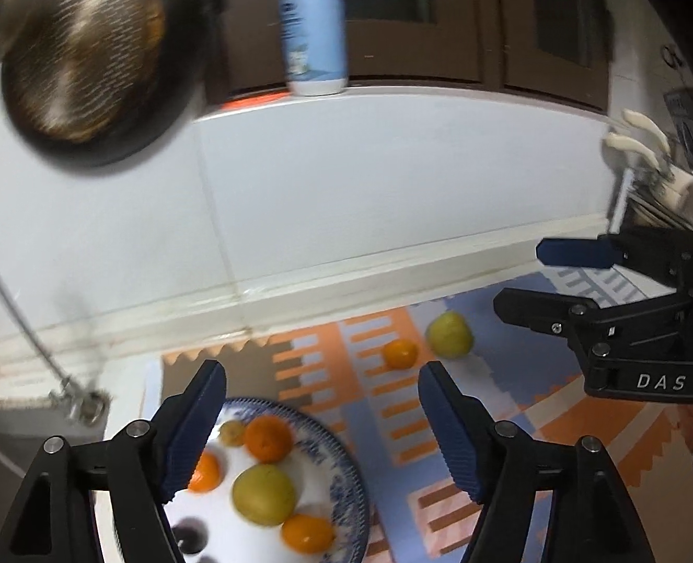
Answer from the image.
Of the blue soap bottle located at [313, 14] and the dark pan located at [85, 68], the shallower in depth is the dark pan.
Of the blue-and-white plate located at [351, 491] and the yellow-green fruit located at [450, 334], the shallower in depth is the blue-and-white plate.
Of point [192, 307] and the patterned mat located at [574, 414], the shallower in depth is the patterned mat located at [574, 414].
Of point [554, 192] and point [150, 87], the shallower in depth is point [150, 87].
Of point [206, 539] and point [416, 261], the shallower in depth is point [206, 539].
